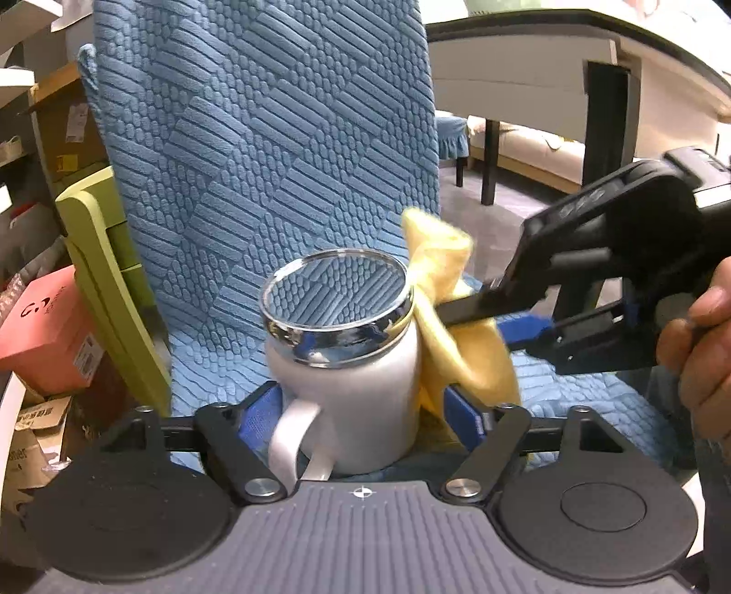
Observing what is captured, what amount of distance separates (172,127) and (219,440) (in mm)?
275

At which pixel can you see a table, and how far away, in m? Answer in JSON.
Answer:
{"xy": [594, 55], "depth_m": 0.248}

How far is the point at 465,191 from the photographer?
1686 mm

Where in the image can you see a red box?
(50, 334)

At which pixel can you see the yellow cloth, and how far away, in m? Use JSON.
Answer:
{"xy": [481, 358], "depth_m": 0.167}

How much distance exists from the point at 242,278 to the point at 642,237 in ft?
0.999

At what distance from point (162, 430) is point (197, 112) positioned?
264 mm

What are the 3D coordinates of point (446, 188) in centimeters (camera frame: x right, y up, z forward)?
(44.7, 62.9, 172.3)

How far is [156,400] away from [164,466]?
1.796 ft

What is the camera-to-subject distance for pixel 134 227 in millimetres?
252

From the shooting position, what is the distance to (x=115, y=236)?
34.9cm

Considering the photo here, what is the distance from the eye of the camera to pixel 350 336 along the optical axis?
0.469 feet

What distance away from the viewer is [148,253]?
0.876 ft

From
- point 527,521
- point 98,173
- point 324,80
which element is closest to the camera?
point 527,521

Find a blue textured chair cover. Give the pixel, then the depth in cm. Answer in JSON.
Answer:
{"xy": [274, 137], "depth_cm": 28.0}

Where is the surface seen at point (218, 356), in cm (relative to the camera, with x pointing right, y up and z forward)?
(-13.7, -4.9, 30.3)

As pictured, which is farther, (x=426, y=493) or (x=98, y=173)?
(x=98, y=173)

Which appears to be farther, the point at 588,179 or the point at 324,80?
the point at 588,179

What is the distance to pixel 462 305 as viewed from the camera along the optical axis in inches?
6.59

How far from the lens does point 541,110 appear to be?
37.6 centimetres

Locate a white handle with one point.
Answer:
(293, 446)

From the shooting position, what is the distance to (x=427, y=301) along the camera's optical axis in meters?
0.179

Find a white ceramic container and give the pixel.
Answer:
[361,393]
